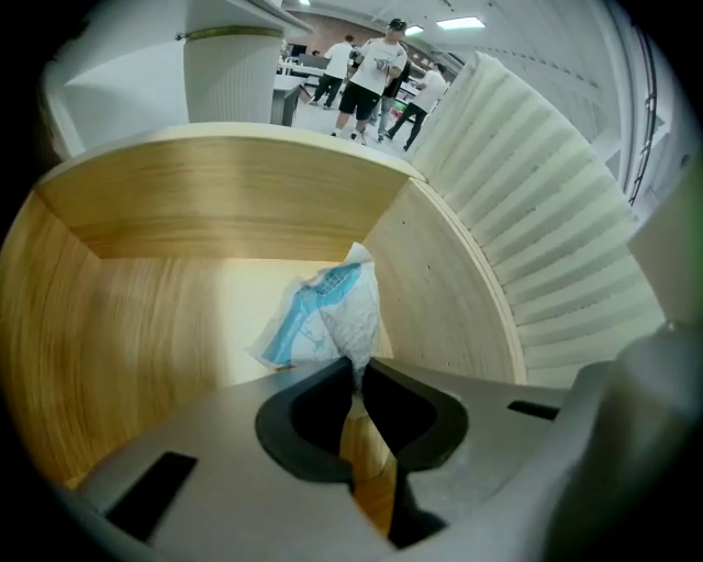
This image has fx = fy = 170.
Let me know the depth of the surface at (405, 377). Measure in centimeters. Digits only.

7.0

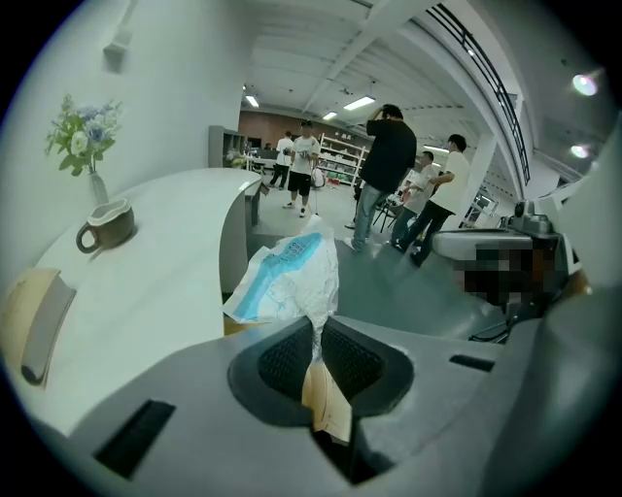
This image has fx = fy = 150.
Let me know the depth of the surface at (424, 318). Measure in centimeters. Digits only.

107.1

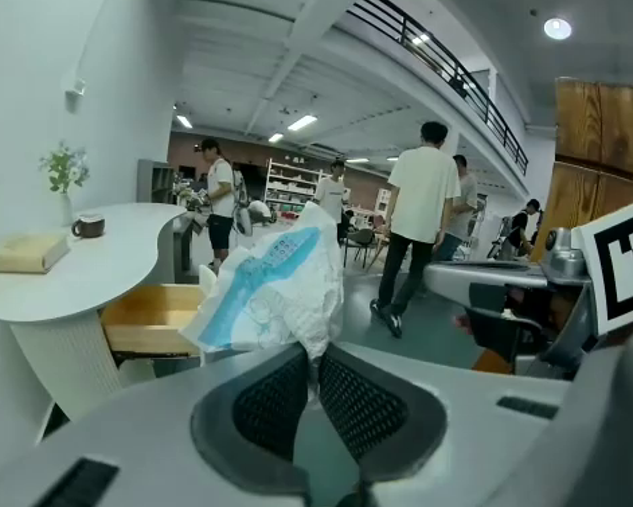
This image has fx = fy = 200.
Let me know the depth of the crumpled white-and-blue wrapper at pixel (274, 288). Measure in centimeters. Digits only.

10.8

